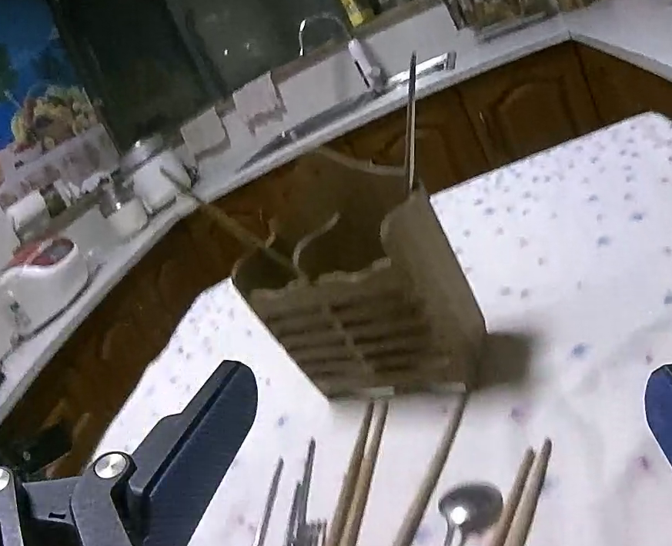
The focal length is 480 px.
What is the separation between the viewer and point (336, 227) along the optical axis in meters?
0.334

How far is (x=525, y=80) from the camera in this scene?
3.691 ft

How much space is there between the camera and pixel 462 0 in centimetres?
134.2

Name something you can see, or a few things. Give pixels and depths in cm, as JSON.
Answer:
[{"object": "spoon", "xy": [469, 505], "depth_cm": 23.7}, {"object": "holder", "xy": [362, 309], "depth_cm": 30.7}]

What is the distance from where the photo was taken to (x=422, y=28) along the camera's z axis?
1.573 m

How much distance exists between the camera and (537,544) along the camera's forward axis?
0.194 m

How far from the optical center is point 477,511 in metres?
0.232

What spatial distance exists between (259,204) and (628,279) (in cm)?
133.8

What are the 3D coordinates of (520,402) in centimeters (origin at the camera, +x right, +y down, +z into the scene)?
(11.3, 8.5, 27.7)

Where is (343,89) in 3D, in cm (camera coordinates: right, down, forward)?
(1.0, -71.9, 178.3)

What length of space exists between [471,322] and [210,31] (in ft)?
6.966

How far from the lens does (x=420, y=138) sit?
129.0 cm

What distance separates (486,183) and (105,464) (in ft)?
1.917

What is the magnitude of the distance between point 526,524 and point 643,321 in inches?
6.12

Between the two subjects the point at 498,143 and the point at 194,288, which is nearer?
the point at 498,143

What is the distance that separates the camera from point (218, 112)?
1.972 metres

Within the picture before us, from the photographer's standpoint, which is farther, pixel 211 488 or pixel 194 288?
pixel 194 288

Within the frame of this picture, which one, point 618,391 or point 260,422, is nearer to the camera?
point 618,391
